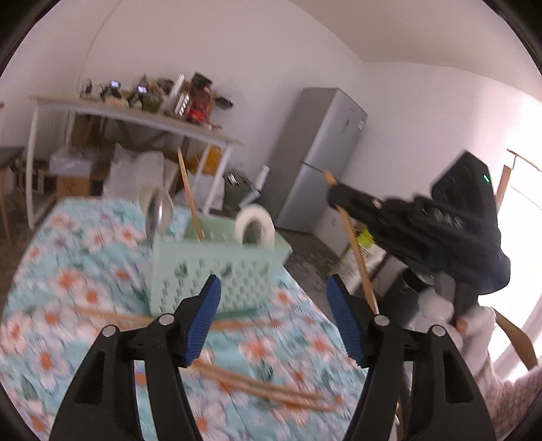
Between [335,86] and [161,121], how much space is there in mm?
2461

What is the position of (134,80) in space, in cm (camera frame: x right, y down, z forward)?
(-117.0, -126.2, 114.6)

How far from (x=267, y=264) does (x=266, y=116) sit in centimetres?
221.9

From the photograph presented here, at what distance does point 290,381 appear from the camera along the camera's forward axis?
0.226 m

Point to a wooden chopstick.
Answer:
(189, 194)

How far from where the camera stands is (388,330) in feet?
0.216

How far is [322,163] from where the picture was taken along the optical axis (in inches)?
79.22

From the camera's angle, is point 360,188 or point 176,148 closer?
point 176,148

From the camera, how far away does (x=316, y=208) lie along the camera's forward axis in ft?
7.538

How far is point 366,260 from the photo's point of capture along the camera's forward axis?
1452 mm

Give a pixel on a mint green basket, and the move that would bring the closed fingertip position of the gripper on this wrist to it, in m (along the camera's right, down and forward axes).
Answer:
(217,268), offset (-0.062, 0.011, 0.101)

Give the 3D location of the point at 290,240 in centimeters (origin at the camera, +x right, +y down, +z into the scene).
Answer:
(19.0, 11.7, 204.9)

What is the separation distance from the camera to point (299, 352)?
28.2 cm

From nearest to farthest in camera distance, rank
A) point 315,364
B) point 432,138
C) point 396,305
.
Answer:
point 315,364 → point 396,305 → point 432,138

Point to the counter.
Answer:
[67,305]

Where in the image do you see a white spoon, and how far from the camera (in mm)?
(254, 226), 260 mm

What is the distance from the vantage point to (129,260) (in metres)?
0.280

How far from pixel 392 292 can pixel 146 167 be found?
196.9cm

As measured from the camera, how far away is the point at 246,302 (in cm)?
29.9

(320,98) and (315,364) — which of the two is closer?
(315,364)

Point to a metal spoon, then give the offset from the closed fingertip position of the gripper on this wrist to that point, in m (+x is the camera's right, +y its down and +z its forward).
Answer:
[158, 212], offset (-0.116, -0.051, 0.061)

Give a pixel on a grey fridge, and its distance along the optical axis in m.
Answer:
(315,163), 1.964 m

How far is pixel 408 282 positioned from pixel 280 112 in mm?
2139
